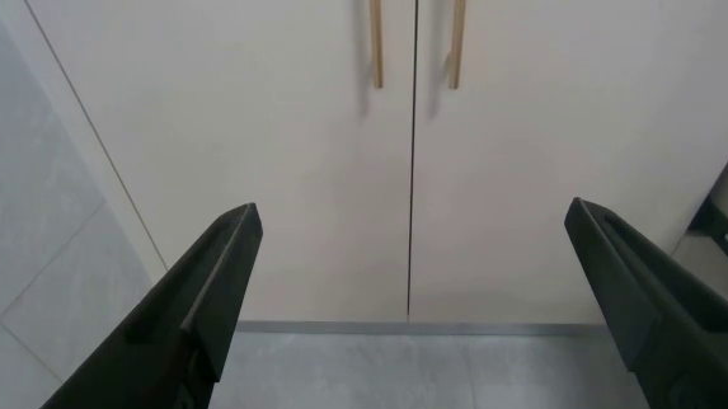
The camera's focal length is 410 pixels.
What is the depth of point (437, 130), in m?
0.506
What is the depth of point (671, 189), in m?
0.561
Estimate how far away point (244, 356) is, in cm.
86.2
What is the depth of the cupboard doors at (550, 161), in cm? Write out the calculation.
Physical span: about 40.9 cm
Opposite edges: (414, 161), (726, 161)
Span in the image = 726 - 414 = 312 px
Distance from the camera = focal length * physical span / span in the image = 410 * 40.9 / 312 = 53.7 cm
